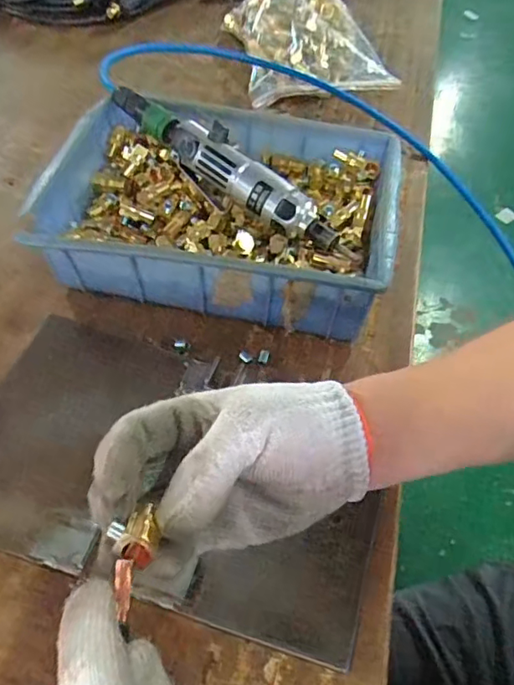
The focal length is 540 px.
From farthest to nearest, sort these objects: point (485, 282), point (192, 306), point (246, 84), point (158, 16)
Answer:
point (485, 282) → point (158, 16) → point (246, 84) → point (192, 306)

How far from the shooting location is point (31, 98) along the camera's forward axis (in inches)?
26.42

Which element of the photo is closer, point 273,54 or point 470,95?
point 273,54

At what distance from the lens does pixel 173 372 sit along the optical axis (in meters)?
0.429

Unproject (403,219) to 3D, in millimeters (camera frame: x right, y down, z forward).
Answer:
(159, -133, 589)

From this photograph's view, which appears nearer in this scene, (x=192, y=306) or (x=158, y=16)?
(x=192, y=306)

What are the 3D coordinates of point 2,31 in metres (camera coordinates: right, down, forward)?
(-0.365, -0.446, 0.778)

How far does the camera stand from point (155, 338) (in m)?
0.470

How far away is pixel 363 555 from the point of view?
1.184 feet

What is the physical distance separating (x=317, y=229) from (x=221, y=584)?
282 mm

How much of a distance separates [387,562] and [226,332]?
22.2 centimetres

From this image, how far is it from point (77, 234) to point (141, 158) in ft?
0.327

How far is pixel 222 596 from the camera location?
33.6 centimetres

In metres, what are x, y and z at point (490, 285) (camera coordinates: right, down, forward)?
(0.660, -0.160, 1.534)

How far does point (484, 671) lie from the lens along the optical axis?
0.455 meters

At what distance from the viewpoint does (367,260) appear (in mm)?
462

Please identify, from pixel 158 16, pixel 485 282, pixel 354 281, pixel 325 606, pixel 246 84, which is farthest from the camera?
pixel 485 282

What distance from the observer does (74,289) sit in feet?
1.604

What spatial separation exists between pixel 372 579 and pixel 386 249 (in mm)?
243

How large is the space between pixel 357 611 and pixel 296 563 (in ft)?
0.156

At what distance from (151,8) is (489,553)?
1.183 m

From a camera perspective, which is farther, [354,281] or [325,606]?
[354,281]

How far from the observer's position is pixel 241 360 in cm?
45.1
